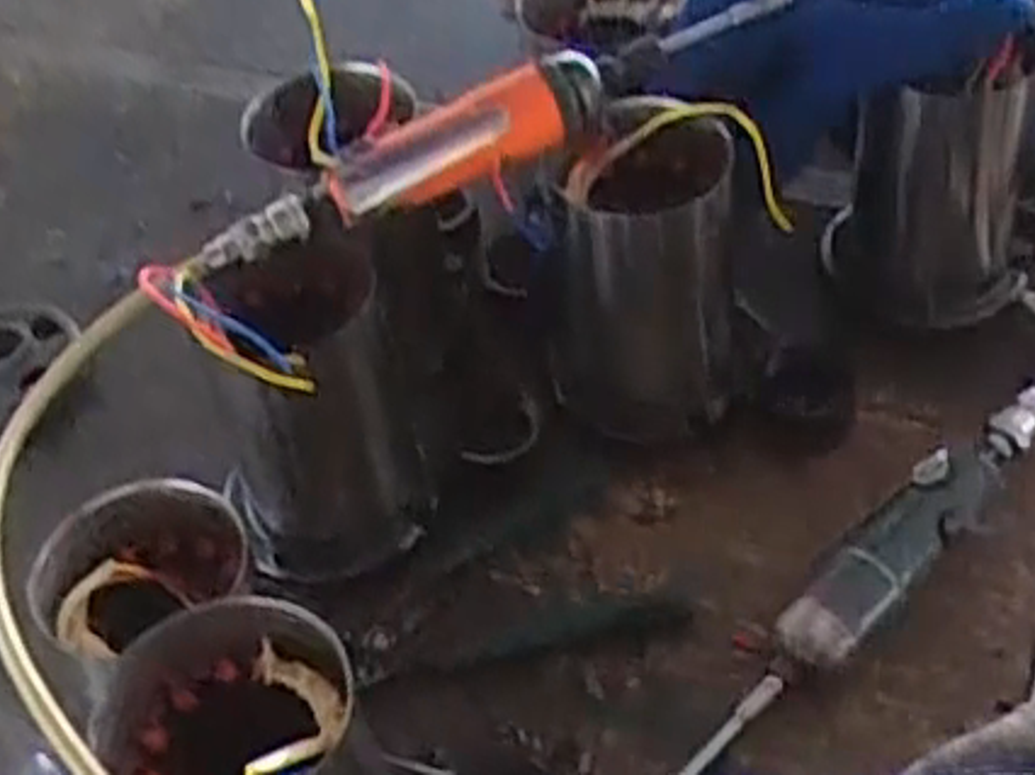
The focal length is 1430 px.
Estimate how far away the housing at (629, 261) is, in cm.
76.8
